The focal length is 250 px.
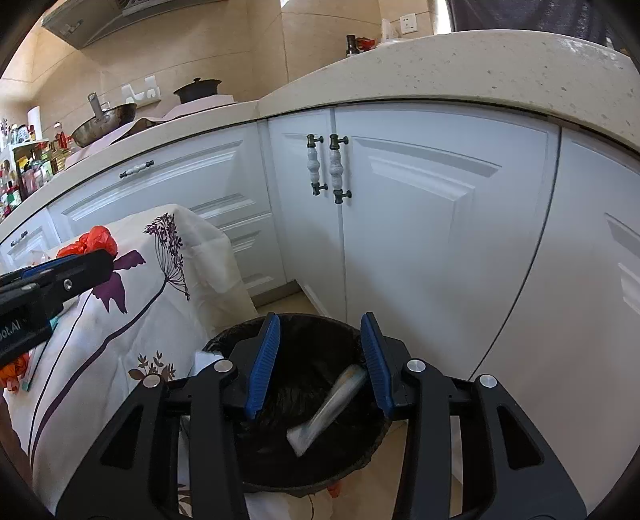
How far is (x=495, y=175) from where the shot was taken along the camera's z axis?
17.0 cm

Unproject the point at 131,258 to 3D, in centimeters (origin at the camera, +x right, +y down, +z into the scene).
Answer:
(-22.1, 0.0, 22.8)

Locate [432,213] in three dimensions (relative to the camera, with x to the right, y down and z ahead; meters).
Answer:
(0.127, -0.052, 0.259)

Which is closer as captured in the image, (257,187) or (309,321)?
(309,321)

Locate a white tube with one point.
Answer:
[328,412]

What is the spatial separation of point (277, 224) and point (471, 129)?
0.740 m

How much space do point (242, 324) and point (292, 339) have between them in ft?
0.270

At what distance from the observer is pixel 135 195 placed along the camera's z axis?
1.855 ft

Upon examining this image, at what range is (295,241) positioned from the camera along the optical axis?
802 mm

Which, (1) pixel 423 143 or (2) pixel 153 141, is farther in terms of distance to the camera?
(2) pixel 153 141

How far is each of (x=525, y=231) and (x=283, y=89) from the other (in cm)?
49.8

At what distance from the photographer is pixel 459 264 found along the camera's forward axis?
244mm

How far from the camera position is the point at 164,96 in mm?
822

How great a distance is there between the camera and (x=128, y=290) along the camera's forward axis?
20.7 centimetres

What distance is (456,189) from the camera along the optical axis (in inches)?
8.54

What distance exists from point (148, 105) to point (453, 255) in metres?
1.343

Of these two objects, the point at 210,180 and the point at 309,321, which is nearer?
the point at 309,321

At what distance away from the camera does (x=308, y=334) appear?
1.224 feet
